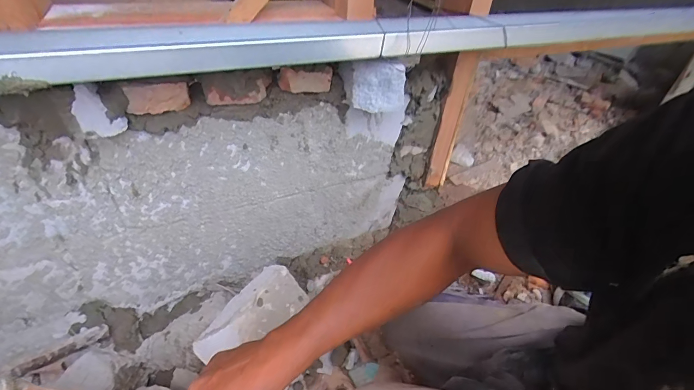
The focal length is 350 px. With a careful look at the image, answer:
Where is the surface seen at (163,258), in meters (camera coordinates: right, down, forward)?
(-0.356, 0.123, 0.686)

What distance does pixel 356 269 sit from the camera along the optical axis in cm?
38.4

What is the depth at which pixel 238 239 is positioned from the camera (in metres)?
0.746

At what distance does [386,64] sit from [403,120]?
0.697 feet

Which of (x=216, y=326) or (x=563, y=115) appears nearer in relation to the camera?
(x=216, y=326)

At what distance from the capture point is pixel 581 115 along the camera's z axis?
59.09 inches

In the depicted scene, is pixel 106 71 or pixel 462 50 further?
pixel 462 50

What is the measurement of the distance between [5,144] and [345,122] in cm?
49.6

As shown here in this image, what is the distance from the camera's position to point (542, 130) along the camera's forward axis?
1.432m

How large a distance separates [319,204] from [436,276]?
0.445 m

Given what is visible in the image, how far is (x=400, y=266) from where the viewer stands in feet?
1.219

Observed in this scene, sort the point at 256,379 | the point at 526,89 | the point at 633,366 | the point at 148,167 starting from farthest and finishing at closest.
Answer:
the point at 526,89 > the point at 148,167 > the point at 256,379 > the point at 633,366

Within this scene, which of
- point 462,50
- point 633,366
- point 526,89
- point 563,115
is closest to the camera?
point 633,366

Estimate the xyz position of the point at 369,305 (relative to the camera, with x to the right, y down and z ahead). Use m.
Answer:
(0.024, 0.117, 0.371)

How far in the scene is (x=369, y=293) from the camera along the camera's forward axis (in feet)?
1.223

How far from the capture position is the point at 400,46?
531 millimetres

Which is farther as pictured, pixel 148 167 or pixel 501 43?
pixel 501 43

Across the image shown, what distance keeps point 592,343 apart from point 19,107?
66.1cm

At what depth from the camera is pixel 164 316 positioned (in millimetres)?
719

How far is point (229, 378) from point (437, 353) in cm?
34.2

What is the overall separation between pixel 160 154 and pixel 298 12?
12.37 inches

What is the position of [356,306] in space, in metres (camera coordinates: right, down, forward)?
(0.009, 0.118, 0.372)

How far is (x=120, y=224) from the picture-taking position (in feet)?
1.975
